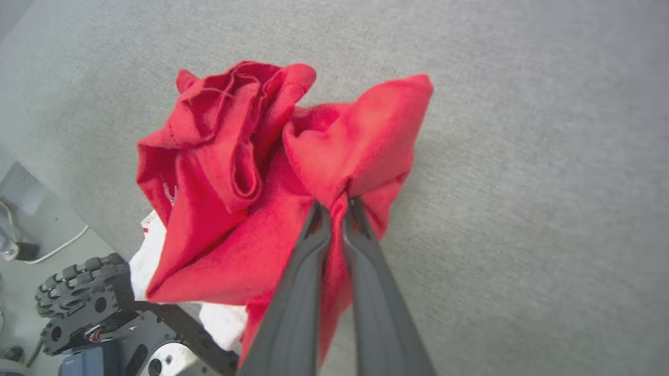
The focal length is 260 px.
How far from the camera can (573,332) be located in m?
0.146

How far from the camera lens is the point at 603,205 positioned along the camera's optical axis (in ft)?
0.520

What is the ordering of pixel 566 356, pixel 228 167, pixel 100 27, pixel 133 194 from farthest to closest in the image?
pixel 100 27 > pixel 133 194 > pixel 566 356 > pixel 228 167

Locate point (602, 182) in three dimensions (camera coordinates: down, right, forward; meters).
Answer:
(-0.004, 0.177, 0.162)

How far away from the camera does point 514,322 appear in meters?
0.153

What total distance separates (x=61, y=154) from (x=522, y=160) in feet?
1.383

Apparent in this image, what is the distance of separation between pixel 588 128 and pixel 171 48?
373mm

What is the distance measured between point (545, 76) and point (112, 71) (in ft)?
1.344

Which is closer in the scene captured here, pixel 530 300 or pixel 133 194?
pixel 530 300

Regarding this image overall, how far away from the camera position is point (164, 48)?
26.0 cm

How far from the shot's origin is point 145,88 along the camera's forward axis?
0.816 feet

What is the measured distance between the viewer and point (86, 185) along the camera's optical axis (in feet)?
0.776

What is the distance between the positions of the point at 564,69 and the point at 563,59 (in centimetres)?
1.0

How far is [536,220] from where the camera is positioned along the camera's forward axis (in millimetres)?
162

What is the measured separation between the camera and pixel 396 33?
0.720ft

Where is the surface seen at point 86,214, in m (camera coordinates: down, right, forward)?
(0.025, -0.233, 0.230)

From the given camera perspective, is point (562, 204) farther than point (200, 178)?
Yes

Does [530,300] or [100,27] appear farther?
[100,27]

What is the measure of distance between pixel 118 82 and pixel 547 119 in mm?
392

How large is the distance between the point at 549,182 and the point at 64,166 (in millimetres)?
426

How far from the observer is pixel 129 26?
28.2 cm

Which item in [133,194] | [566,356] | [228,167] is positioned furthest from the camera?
[133,194]

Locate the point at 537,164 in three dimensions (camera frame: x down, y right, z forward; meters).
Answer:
(-0.016, 0.138, 0.171)
